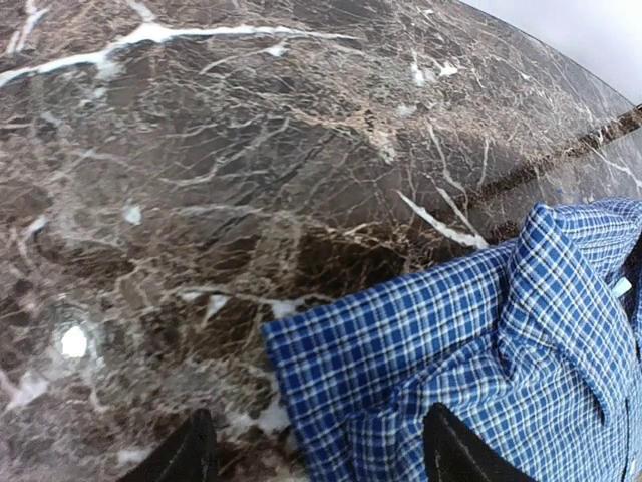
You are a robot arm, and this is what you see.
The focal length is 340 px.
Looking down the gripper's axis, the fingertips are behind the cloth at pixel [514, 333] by 2.4 cm.
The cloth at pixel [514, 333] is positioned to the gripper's right.
